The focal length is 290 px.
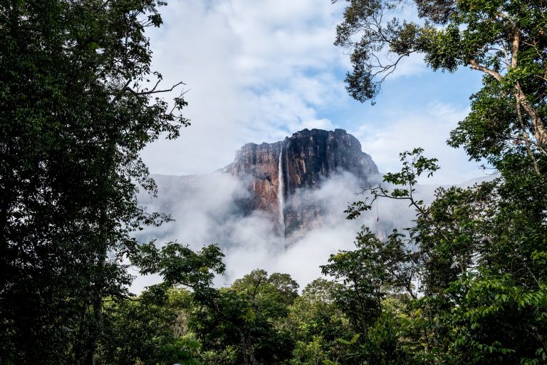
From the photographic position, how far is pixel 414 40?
411 inches

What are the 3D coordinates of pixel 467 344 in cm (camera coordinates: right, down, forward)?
(298, 249, 440)

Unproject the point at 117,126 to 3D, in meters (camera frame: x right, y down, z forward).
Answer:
(-4.11, -1.47, 7.53)

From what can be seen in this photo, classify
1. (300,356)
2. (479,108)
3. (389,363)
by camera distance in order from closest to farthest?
(389,363) → (479,108) → (300,356)

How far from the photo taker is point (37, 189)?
6316 mm

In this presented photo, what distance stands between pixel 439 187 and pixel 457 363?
30.3 feet

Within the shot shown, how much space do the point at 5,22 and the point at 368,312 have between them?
11518 mm

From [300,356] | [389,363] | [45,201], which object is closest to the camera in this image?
[389,363]

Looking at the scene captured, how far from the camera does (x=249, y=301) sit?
1078 cm

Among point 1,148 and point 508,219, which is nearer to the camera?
point 1,148

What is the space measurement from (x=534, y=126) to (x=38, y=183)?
12348mm

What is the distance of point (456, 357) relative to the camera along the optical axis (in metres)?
4.77

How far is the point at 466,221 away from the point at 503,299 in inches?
111

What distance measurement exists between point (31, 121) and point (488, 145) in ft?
38.0

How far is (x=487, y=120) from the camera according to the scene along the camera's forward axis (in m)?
8.52

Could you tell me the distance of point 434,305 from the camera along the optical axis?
5.03m

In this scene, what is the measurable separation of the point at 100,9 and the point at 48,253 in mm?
7646

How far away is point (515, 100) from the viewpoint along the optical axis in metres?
7.89

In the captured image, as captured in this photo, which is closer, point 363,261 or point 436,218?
point 436,218

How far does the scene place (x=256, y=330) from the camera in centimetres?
1174

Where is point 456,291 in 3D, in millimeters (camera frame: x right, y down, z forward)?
(3026, 1799, 4746)

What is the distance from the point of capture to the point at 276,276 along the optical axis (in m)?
41.0

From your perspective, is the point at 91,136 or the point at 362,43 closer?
the point at 91,136
